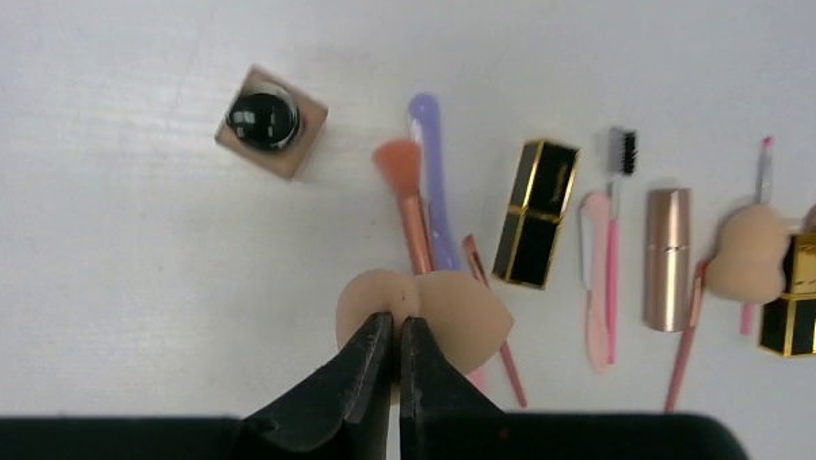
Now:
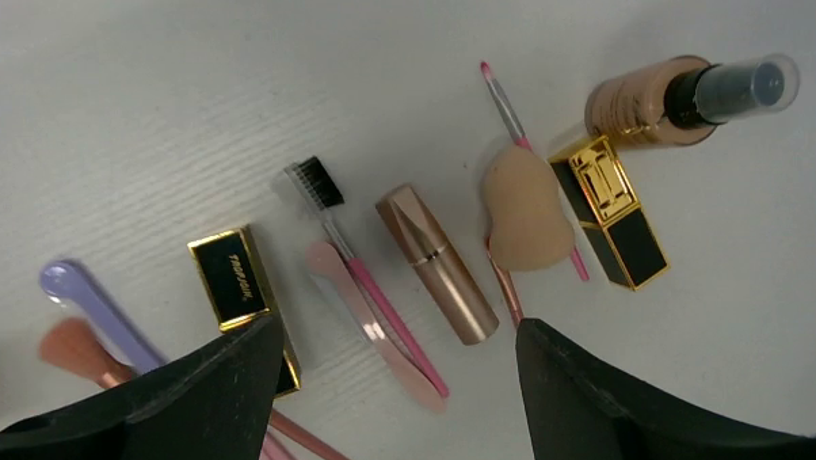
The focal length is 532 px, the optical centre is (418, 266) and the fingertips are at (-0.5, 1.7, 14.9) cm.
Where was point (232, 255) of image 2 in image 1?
[564, 164]
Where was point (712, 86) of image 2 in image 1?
out of view
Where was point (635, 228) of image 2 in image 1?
[810, 312]
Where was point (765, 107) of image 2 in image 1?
out of view
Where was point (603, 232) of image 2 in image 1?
[789, 302]
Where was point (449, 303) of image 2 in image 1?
[662, 289]
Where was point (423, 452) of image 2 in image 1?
[568, 397]
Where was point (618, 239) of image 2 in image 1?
[798, 313]
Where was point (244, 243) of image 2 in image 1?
[574, 161]
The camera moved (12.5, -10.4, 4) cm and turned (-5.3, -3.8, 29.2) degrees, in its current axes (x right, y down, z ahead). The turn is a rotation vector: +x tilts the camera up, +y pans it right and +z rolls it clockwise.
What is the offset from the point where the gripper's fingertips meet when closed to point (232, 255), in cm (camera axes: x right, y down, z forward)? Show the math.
In image 1: (564, 164)
Lens distortion: small
Corrected for the turn = (564, 164) rotated by (5.3, 3.8, -29.2) degrees = (521, 41)
Disparity in x = 521 - 232 = 289 px
Pixels from centre = 521 - 418 = 103 px
Depth = (focal length * move right - pixels from centre * move ahead) / disparity = (532 * 12.5 - 103 * 4) / 289 = (6650 - 412) / 289 = 6238 / 289 = 21.6 cm
Right of the camera = (x - centre x) * depth / focal length = (232 - 418) * 21.6 / 532 = -7.6 cm
Down from the camera = (y - centre y) * depth / focal length = (255 - 266) * 21.6 / 532 = -0.4 cm
From the fingertips = (right, down, depth) - fingertips = (-7.6, -0.4, 21.6) - (-0.5, 1.7, 14.9) = (-7.1, -2.1, 6.7) cm
Would closing now pinch that exact spot? no
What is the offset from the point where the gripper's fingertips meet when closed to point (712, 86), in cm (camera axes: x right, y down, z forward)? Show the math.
In image 1: out of view, so can't triangulate
Depth: about 18.7 cm
Right of the camera: about 10.5 cm
Down from the camera: about -6.4 cm
From the fingertips = (right, down, depth) - fingertips = (10.5, -6.4, 18.7) - (-0.5, 1.7, 14.9) = (11.0, -8.1, 3.8) cm
Would closing now pinch that exact spot? no
